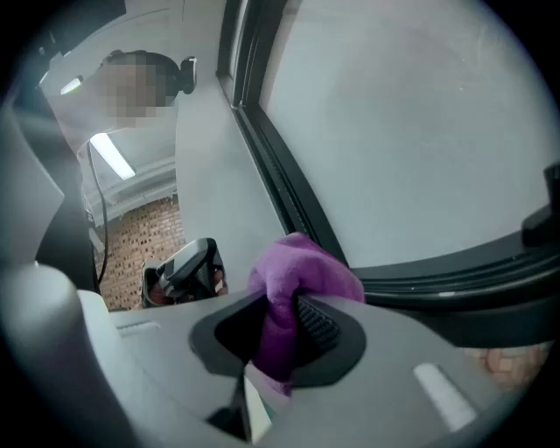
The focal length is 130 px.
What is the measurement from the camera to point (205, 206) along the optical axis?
0.372 meters

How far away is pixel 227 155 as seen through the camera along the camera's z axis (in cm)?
45.5

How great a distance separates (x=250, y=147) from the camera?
0.456 meters

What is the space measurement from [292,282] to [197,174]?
1.570ft

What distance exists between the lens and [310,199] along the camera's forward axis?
1.176 feet

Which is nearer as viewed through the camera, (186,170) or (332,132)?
(332,132)

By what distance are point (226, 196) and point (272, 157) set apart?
18.9 centimetres

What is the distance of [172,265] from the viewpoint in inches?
6.00

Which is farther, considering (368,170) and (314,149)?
(314,149)

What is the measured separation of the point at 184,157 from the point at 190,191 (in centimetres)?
17.1

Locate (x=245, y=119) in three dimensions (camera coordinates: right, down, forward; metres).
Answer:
(-0.140, -0.406, 0.435)

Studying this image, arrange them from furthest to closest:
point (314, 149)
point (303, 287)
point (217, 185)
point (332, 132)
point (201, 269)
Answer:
point (217, 185), point (314, 149), point (332, 132), point (201, 269), point (303, 287)

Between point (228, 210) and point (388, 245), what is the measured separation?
0.419 metres

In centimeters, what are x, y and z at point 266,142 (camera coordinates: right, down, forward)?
(-4.8, -26.5, 39.6)

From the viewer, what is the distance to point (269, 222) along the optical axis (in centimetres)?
40.2

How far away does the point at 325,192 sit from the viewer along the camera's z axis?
336 mm

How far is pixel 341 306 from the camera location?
0.214ft

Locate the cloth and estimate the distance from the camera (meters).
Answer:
(302,275), 0.093 meters
